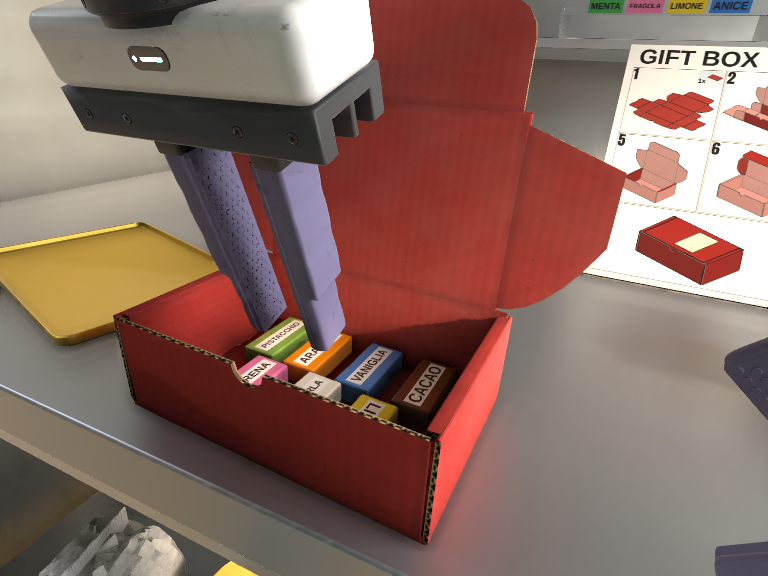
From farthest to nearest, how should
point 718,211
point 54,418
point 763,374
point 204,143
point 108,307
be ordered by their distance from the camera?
point 718,211 → point 108,307 → point 54,418 → point 204,143 → point 763,374

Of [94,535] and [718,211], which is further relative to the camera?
[94,535]

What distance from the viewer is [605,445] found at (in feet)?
1.007

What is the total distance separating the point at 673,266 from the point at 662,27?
0.730 m

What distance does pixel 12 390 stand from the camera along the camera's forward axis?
0.329 meters

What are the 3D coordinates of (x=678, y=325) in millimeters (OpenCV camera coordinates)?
(297, 38, 468)

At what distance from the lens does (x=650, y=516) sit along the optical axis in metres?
0.258

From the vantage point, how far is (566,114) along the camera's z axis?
111.4 cm

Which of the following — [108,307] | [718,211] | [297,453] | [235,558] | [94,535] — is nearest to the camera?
[297,453]

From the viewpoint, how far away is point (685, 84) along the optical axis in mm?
564

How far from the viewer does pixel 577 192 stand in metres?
0.278

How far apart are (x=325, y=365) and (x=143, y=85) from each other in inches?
8.94

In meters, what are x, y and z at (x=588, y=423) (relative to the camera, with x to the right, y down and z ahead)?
(0.144, 0.095, 0.326)

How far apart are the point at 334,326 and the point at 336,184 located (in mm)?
132

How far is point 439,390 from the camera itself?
32.1cm

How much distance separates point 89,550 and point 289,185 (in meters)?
0.679

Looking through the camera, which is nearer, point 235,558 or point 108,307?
point 235,558

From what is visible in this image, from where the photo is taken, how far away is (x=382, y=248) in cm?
34.9

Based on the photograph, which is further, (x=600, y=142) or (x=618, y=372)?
(x=600, y=142)

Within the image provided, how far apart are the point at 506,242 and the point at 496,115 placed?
80mm

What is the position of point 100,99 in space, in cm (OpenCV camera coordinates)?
(-11.5, -7.7, 18.9)

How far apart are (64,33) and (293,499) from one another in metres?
0.238

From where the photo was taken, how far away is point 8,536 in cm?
90.4
